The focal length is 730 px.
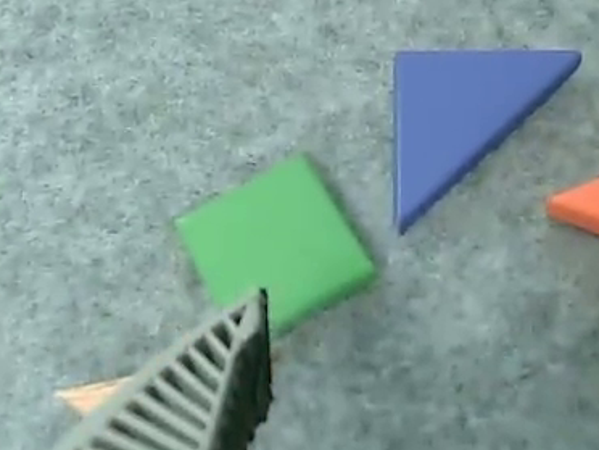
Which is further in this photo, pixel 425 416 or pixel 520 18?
pixel 520 18

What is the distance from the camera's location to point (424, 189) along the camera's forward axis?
160mm

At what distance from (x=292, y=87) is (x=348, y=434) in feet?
0.279

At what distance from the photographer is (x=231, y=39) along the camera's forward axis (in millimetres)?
190

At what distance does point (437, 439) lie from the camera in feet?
0.491

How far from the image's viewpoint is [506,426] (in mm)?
150

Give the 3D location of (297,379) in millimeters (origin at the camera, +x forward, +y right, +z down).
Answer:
(155, 0, 33)

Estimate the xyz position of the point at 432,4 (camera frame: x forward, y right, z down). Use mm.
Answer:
(185, 34, -56)

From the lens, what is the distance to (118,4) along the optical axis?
0.646 feet

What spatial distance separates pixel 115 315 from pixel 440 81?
91 mm

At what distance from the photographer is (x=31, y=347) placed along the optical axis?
6.43 inches

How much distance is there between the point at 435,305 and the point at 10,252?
0.321ft

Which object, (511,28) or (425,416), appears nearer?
(425,416)

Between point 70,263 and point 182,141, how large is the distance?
39 mm

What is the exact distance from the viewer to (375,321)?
0.520ft

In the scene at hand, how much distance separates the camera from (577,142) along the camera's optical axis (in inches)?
6.61

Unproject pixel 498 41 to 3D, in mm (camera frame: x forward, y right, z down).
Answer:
(180, 49, -46)

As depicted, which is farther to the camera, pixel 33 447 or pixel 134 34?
pixel 134 34

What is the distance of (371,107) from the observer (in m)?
0.180

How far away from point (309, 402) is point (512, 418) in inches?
1.66
